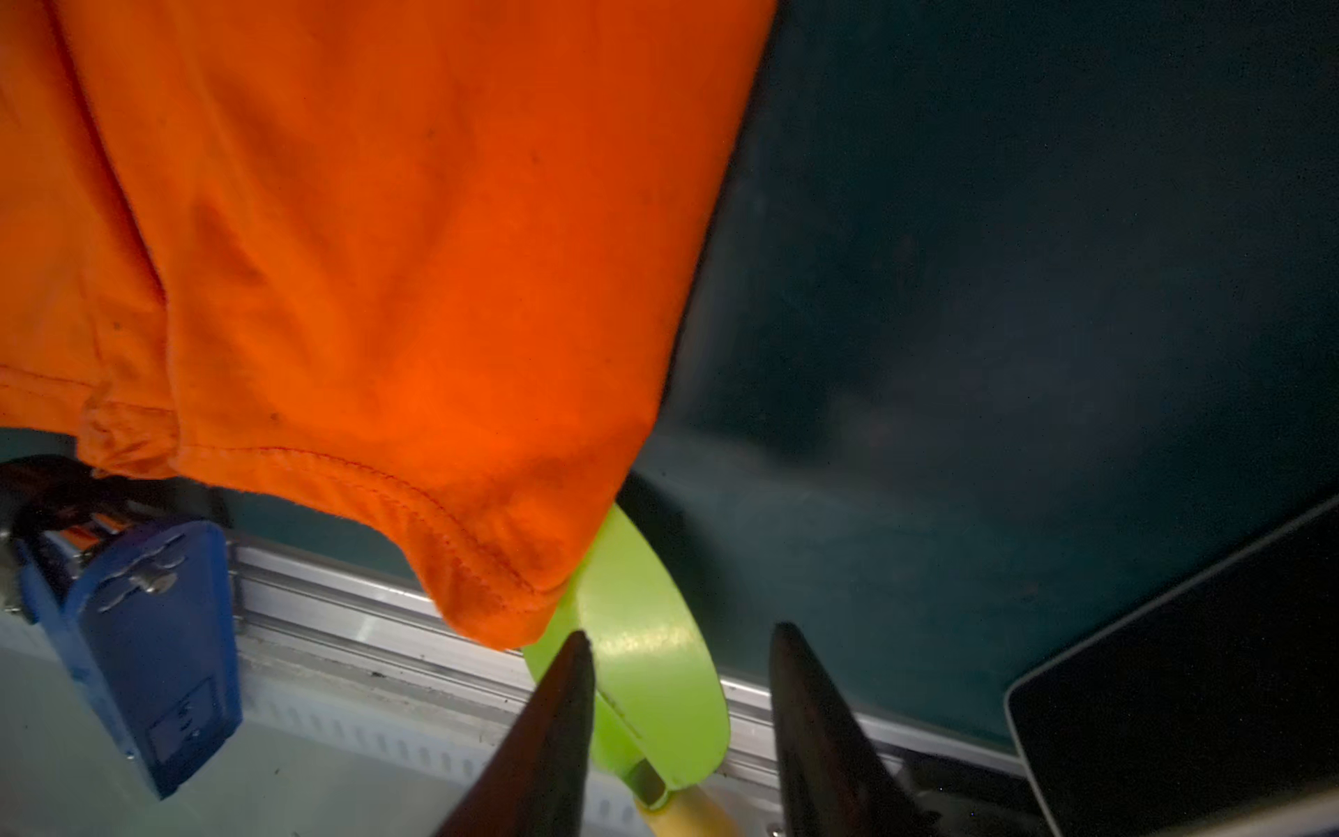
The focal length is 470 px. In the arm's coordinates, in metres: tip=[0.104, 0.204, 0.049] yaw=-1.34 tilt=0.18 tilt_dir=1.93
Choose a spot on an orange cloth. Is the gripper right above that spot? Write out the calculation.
Orange cloth: at (356, 222)
Spot straight below the gripper: (691, 515)
Gap right in the image ≈ -0.067 m
Gap up in the image ≈ 0.073 m
Image right, in the arm's axes = (cos(yaw), sin(yaw)) = (cos(-1.34), sin(-1.34)) = (0.229, -0.973)
Image up, in the arm's axes = (-sin(yaw), cos(yaw)) = (0.973, 0.229)
Move = gap right × image right + gap up × image up = -0.067 × (0.229, -0.973) + 0.073 × (0.973, 0.229) = (0.056, 0.082) m
Target = tip + move = (0.104, 0.204) + (0.056, 0.082) = (0.160, 0.286) m
Length of the move = √(0.056² + 0.082²) = 0.099 m
Lined up (within 0.02 m)? 0.099 ≥ 0.02, so no
